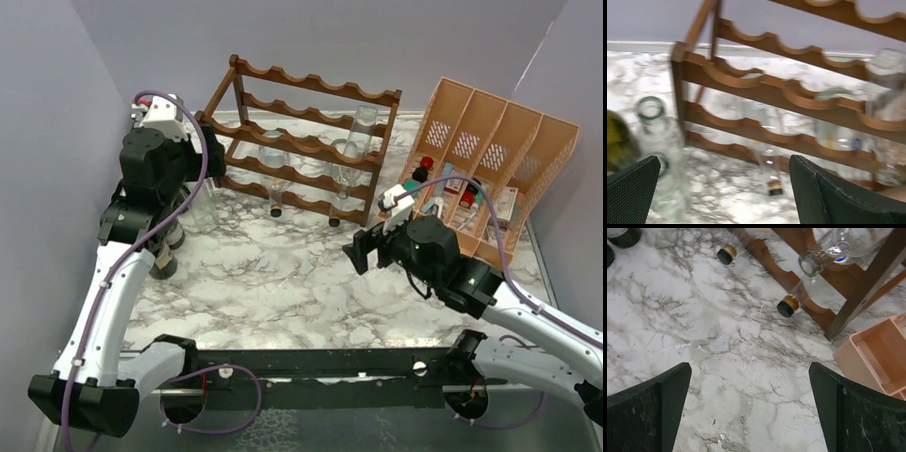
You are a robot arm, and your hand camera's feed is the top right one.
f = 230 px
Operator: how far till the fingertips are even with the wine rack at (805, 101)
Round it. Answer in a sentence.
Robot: Along where the gripper points, the separation between its tips and the wine rack at (805, 101) is 0.13 metres.
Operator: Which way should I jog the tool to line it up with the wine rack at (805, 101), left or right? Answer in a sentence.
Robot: In the photo, the wine rack at (805, 101) is found to the right of the gripper.
